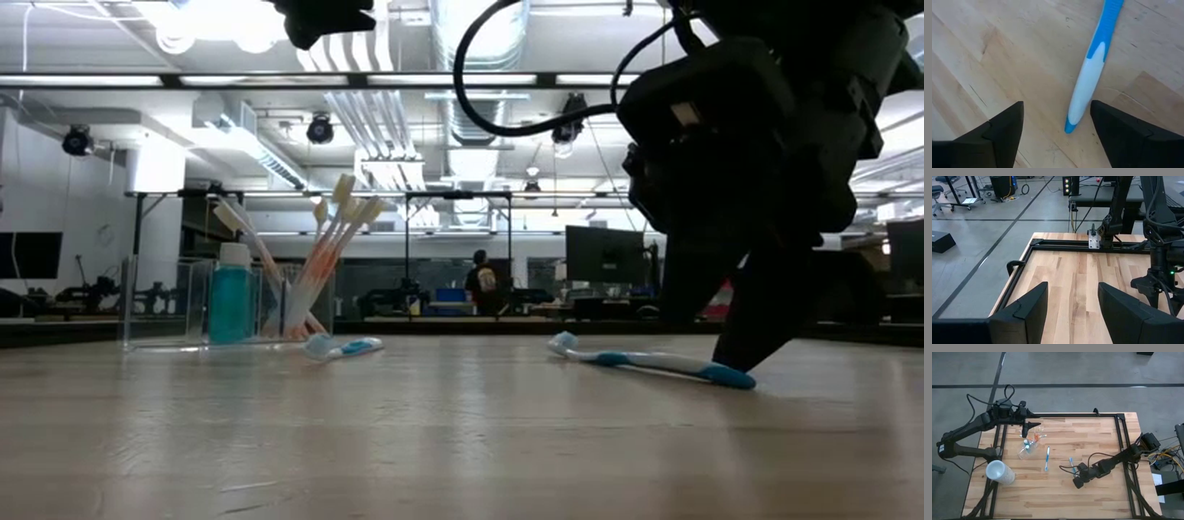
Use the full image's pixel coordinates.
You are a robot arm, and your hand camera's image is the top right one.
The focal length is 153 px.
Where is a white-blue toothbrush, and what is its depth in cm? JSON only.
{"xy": [1090, 77], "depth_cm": 10.0}
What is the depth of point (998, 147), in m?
0.064
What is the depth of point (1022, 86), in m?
0.136
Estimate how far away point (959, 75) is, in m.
0.180
